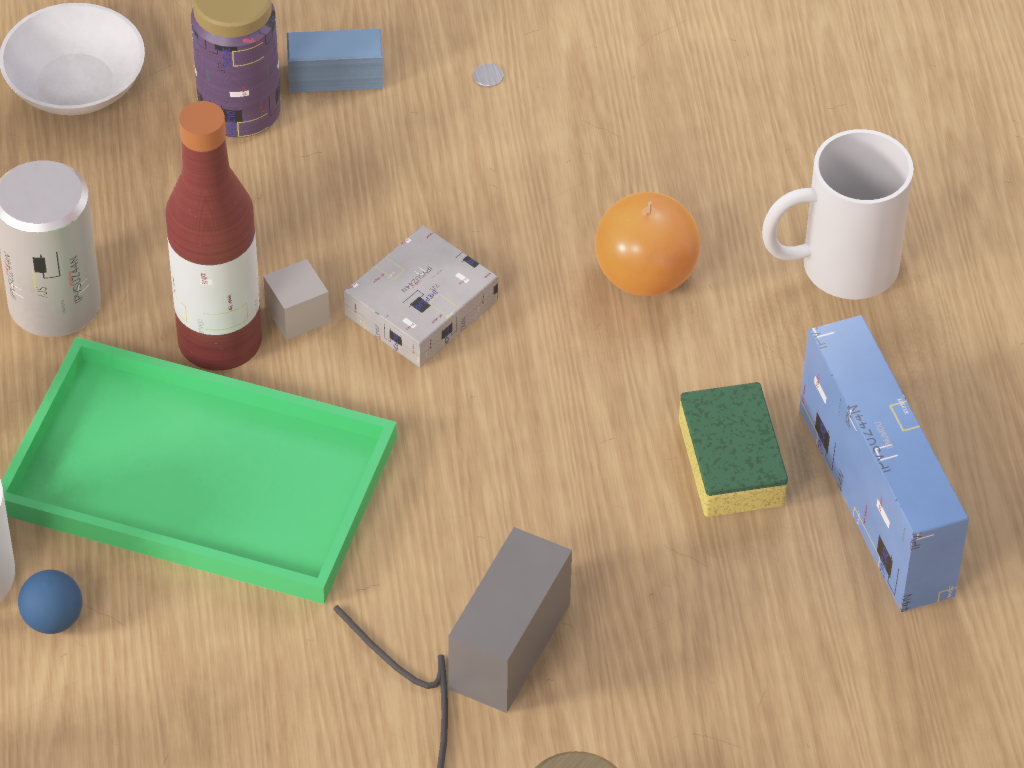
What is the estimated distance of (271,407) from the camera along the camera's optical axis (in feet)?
8.541

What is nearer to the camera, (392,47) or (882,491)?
(882,491)

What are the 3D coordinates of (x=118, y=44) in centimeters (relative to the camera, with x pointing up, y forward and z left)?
(25.6, 280.6, 29.6)

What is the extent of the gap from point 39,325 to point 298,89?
0.296 m

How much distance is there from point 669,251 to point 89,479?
0.437 metres

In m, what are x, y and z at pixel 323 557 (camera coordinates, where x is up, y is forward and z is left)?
(-0.118, 2.528, 0.128)

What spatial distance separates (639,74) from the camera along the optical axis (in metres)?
2.813

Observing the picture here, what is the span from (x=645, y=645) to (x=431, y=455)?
21.5cm

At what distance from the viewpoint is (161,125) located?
2.776 meters

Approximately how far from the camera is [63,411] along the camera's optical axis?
102.50 inches

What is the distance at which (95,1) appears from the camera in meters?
2.854

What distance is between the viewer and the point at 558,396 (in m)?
2.620

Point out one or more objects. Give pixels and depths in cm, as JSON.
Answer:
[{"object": "ball", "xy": [50, 601], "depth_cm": 245.9}, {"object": "bottle", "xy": [212, 248], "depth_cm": 252.8}]

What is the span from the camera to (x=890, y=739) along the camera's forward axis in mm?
2445

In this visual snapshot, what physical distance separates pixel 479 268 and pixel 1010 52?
0.470 m

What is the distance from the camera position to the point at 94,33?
2814 millimetres

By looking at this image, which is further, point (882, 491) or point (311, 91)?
point (311, 91)

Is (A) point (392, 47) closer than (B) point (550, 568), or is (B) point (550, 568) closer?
(B) point (550, 568)
